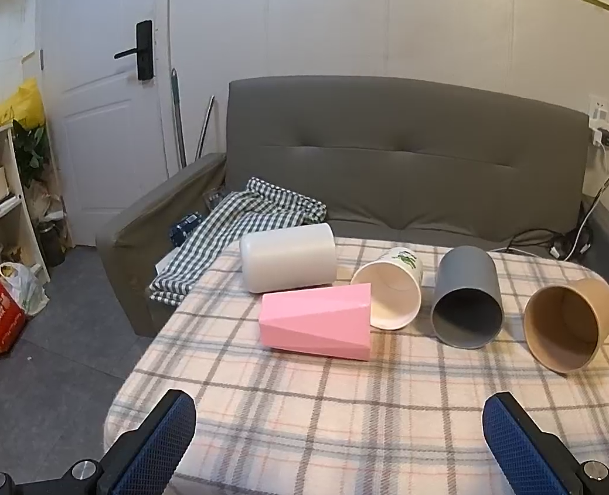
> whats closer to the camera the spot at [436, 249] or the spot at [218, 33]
the spot at [436, 249]
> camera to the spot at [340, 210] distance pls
about 43.4 inches
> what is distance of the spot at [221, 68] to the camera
about 45.8 inches
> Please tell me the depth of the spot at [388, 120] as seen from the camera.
about 39.0 inches
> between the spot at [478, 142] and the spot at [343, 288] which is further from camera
the spot at [478, 142]
